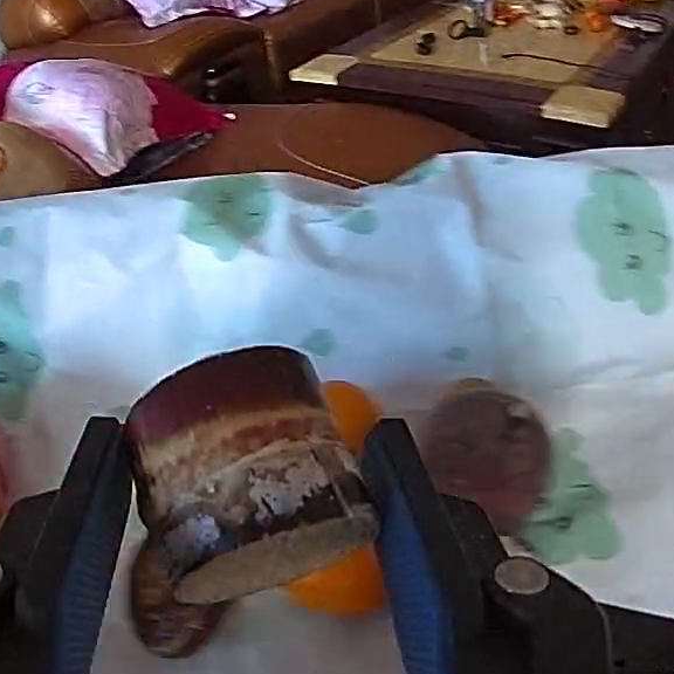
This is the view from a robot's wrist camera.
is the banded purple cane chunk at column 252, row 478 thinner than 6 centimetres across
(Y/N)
Y.
